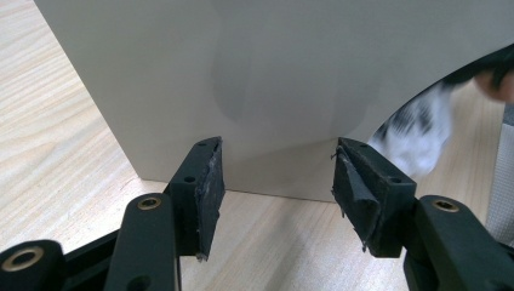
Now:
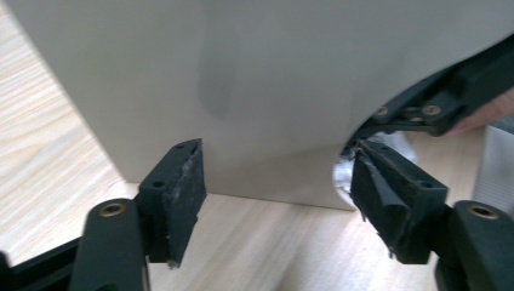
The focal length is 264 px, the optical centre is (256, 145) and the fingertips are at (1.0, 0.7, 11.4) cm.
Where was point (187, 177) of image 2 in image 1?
[213, 173]
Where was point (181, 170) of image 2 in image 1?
[208, 166]
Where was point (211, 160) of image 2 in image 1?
[228, 157]
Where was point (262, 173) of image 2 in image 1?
[272, 168]
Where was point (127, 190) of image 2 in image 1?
[144, 188]
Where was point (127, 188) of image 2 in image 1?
[144, 185]
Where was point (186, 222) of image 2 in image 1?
[211, 217]
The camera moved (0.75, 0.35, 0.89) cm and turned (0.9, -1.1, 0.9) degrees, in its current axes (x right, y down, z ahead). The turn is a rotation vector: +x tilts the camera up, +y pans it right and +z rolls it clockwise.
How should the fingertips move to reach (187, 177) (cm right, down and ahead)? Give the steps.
Same point in image 1: (213, 173)
Lens distortion: small
Corrected for the turn = (213, 173) rotated by (-0.9, 1.1, -0.9) degrees = (219, 178)
Disparity in x = 219 − 187 = 32 px
Pixels from centre = 219 − 256 = -37 px
Depth = (focal length × move right − pixels from centre × move ahead) / disparity = (264 × 0.75 − (-37) × 0.89) / 32 = (198 − (-32.93)) / 32 = 230.93 / 32 = 7.2 cm
Right of the camera = (x − centre x) × depth / focal length = (187 − 256) × 7.2 / 264 = -1.9 cm
Down from the camera = (y − centre y) × depth / focal length = (177 − 145) × 7.2 / 264 = 0.9 cm
From the fingertips = (right, down, depth) − fingertips = (-1.9, 0.9, 7.2) − (1.0, 0.7, 11.4) = (-2.9, 0.2, -4.2) cm
Would closing now pinch that exact spot? maybe
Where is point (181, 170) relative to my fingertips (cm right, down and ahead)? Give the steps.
Same point in image 1: (208, 166)
Lens distortion: small
Corrected for the turn = (208, 166) rotated by (-0.9, 1.1, -0.9) degrees = (214, 171)
Disparity in x = 214 − 181 = 33 px
Pixels from centre = 214 − 256 = -42 px
Depth = (focal length × move right − pixels from centre × move ahead) / disparity = (264 × 0.75 − (-42) × 0.89) / 33 = (198 − (-37.38)) / 33 = 235.38 / 33 = 7.1 cm
Right of the camera = (x − centre x) × depth / focal length = (181 − 256) × 7.1 / 264 = -2.0 cm
Down from the camera = (y − centre y) × depth / focal length = (170 − 145) × 7.1 / 264 = 0.7 cm
From the fingertips = (right, down, depth) − fingertips = (-2.0, 0.7, 7.1) − (1.0, 0.7, 11.4) = (-3.0, 0.0, -4.3) cm
Would closing now pinch that exact spot? maybe
